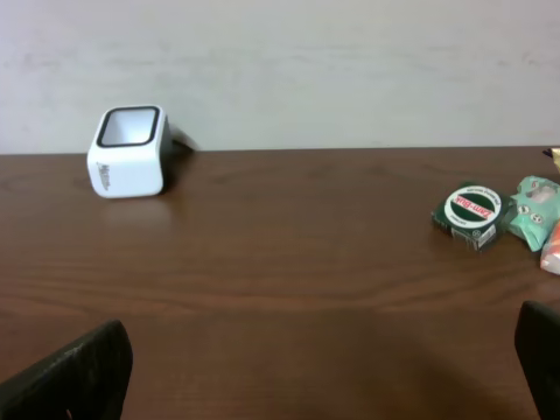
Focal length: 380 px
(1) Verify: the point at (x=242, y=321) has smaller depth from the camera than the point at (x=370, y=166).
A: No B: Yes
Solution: B: Yes
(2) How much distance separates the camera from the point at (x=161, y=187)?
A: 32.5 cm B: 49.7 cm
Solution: B: 49.7 cm
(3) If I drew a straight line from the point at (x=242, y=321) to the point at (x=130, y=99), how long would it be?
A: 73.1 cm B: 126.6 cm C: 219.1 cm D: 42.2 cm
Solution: D: 42.2 cm
